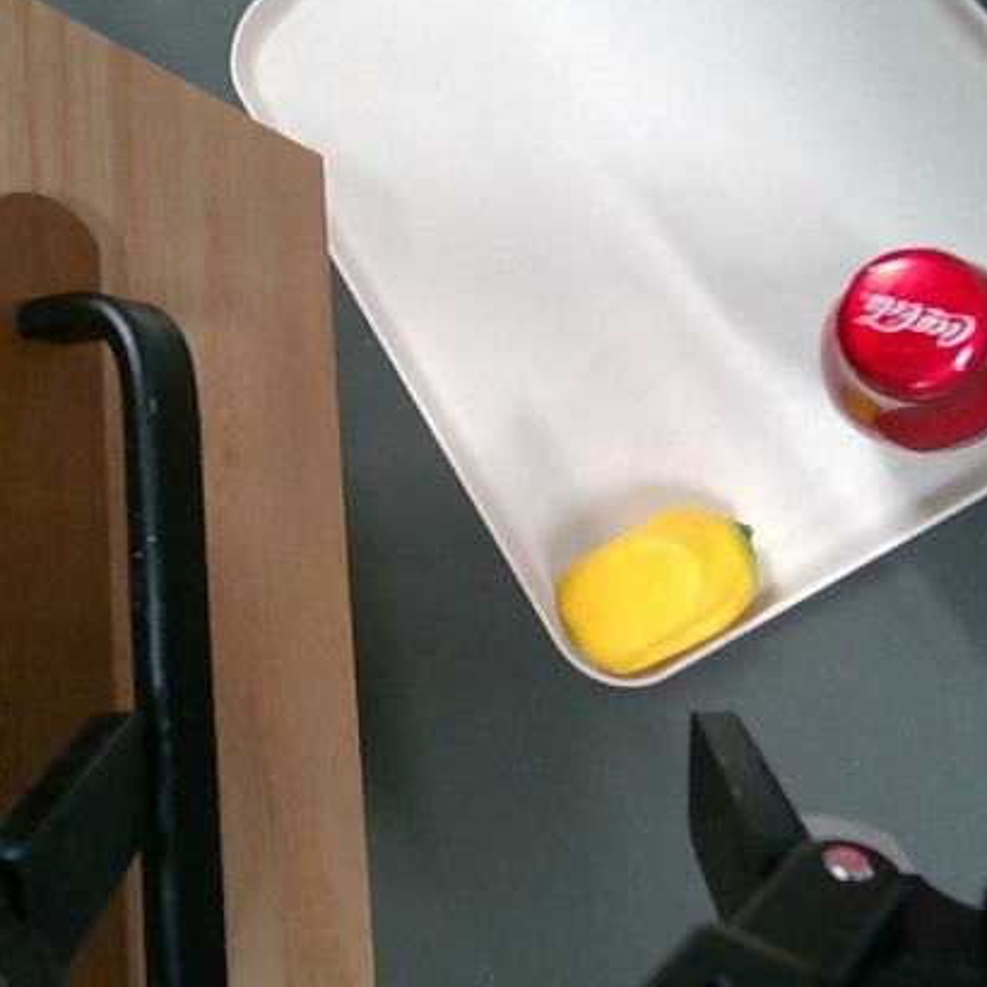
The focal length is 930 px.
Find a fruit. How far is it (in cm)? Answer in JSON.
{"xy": [651, 595], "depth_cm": 34.7}
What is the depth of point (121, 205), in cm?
18.9
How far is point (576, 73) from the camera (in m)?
0.410
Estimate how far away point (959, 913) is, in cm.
9.6
